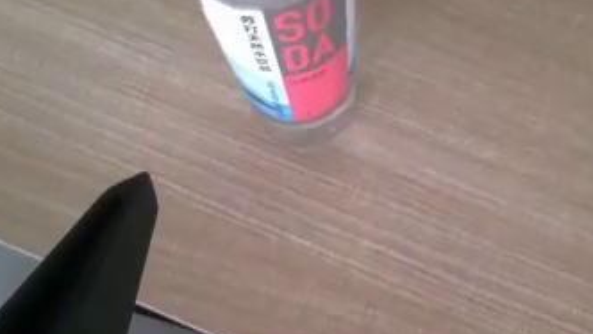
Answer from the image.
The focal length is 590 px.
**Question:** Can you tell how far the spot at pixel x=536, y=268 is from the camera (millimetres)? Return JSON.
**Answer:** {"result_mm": 300}

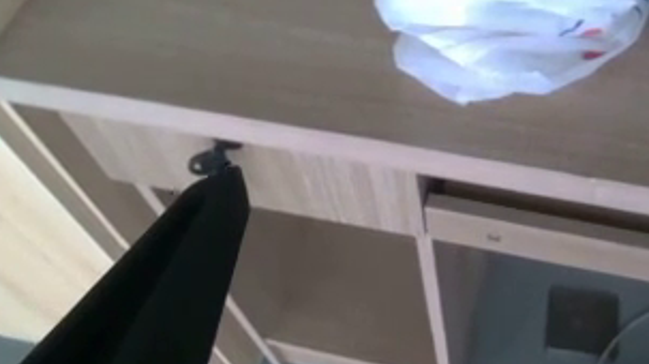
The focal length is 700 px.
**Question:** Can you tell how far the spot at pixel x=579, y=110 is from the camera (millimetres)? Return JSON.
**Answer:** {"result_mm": 453}

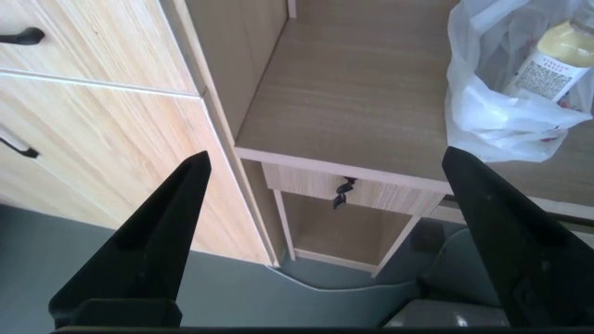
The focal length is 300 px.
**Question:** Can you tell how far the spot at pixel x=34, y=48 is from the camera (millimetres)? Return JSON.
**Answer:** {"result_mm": 339}

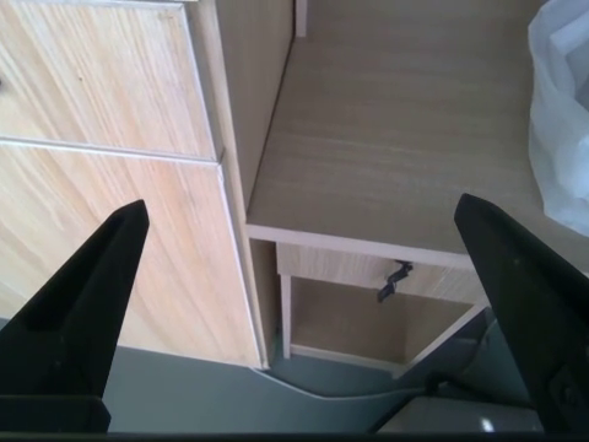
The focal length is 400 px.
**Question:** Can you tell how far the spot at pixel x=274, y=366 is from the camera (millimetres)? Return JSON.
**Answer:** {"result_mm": 1057}

